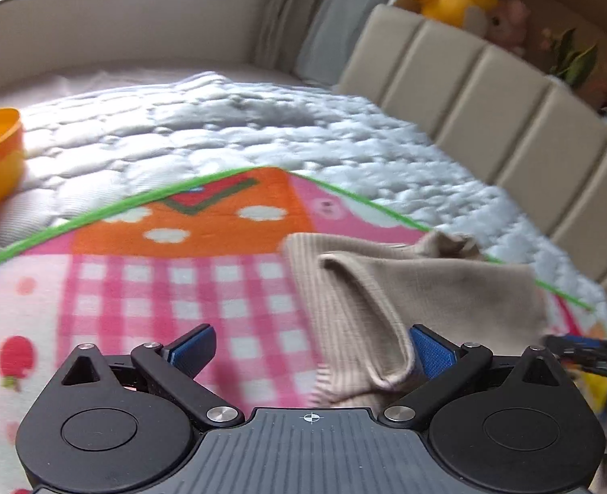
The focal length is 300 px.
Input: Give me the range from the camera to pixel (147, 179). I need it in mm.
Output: Approximately 247 millimetres
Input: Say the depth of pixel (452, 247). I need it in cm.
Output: Approximately 26.3 centimetres
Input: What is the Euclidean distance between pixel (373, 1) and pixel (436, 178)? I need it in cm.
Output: Approximately 121.3 centimetres
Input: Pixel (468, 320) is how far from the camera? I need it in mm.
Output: Approximately 185 millimetres
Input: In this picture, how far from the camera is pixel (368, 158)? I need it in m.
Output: Approximately 0.432 metres
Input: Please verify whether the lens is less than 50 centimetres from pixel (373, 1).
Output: Nope
